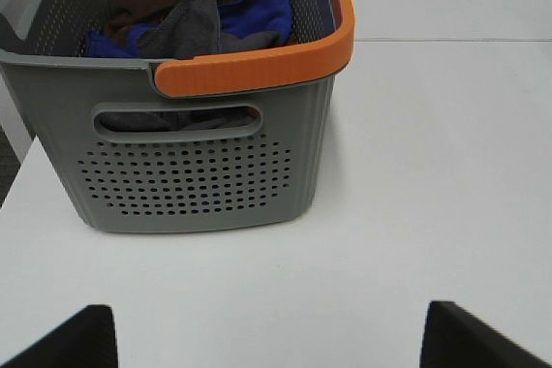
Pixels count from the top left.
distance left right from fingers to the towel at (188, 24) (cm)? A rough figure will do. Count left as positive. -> 7
